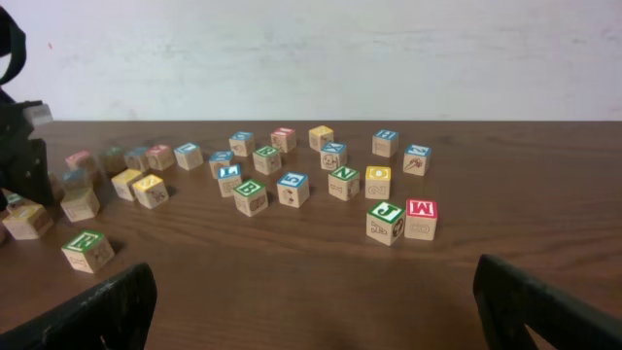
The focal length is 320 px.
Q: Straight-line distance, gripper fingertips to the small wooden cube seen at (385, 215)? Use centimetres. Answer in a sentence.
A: Right now, the small wooden cube seen at (385, 215) is 24.2 centimetres from the gripper tips.
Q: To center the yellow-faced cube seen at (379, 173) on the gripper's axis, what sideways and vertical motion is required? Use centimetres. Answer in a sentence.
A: To line the gripper up with the yellow-faced cube seen at (379, 173) in its own frame, it should move 8.7 centimetres right and 9.1 centimetres down.
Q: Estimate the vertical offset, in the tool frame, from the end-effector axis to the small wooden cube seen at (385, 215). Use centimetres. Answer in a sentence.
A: The up/down move of the end effector in its own frame that lines it up with the small wooden cube seen at (385, 215) is 10.2 centimetres down.
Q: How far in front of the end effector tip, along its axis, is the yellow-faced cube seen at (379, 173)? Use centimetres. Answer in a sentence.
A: For the fingertips to be even with the yellow-faced cube seen at (379, 173), the arm must advance 28.5 centimetres.
